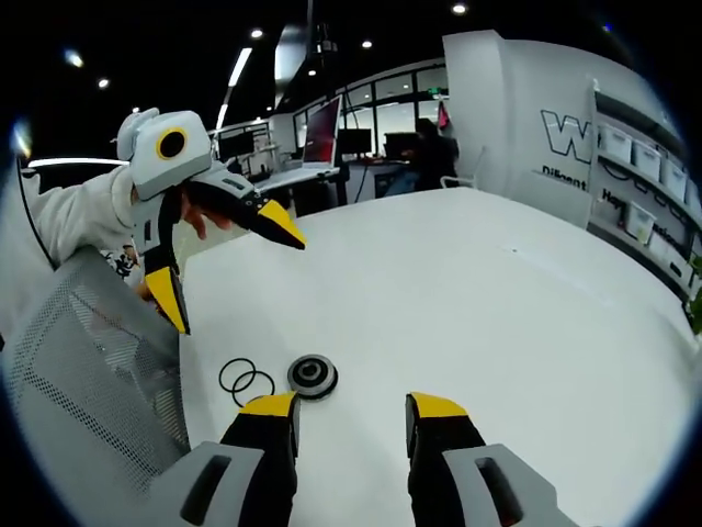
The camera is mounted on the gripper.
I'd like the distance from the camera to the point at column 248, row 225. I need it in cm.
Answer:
about 18.0 cm
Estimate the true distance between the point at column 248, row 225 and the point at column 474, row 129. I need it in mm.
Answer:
about 2372 mm
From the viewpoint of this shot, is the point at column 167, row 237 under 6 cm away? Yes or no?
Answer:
no
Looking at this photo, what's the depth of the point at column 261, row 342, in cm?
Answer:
about 24.2 cm
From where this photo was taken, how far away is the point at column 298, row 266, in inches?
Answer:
about 15.1 in
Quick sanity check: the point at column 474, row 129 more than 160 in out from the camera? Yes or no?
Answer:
no
